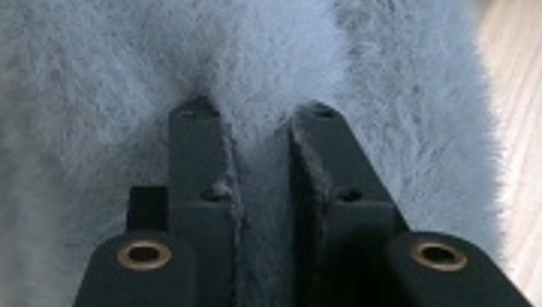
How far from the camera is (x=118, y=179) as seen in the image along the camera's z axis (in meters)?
0.11

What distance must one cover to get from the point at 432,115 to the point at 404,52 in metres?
0.01

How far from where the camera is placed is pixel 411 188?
121 mm

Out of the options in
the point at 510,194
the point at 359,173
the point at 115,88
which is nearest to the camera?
the point at 359,173

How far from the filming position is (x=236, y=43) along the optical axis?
0.347ft

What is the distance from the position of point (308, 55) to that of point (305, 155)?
0.087 feet

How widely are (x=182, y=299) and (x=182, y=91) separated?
53 mm

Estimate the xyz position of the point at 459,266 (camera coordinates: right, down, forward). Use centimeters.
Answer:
(2.0, 1.2, 7.4)

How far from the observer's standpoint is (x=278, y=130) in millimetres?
102

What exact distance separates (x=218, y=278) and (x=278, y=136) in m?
0.03

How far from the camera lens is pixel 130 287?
0.215 feet

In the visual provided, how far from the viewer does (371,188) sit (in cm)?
8.3

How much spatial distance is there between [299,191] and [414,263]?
0.02 meters

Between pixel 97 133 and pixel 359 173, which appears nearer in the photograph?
pixel 359 173

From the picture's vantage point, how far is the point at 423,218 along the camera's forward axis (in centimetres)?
12.1

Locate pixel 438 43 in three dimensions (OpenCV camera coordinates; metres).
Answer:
(0.032, -0.021, 0.129)

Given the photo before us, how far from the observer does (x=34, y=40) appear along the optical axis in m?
0.11

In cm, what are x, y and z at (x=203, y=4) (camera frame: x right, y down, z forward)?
(-1.1, -2.5, 10.6)

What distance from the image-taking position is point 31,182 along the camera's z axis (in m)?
0.13

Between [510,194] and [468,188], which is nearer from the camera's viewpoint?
[468,188]

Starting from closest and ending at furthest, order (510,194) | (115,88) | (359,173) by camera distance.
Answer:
1. (359,173)
2. (115,88)
3. (510,194)

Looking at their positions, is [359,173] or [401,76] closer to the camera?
[359,173]

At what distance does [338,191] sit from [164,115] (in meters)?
0.04
